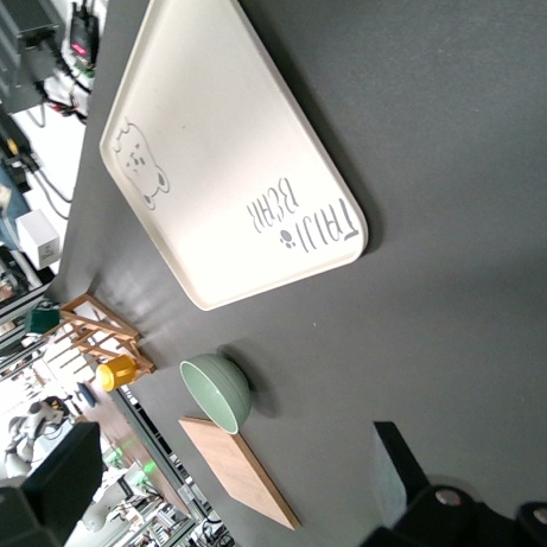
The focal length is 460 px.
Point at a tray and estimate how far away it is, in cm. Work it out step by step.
Location: (212, 153)
Opposite edges: (140, 32), (288, 282)
Size in pixels = √((288 - 140)² + (282 - 32)²) = 291 px
True size ≈ 26.9 cm
Distance from the camera = focal length × true size / size in pixels = 460 × 26.9 / 291 = 42.5 cm
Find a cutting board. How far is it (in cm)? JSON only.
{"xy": [226, 451], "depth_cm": 95.5}
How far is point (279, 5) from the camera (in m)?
0.30
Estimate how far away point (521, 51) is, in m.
0.21
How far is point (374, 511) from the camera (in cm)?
60.4
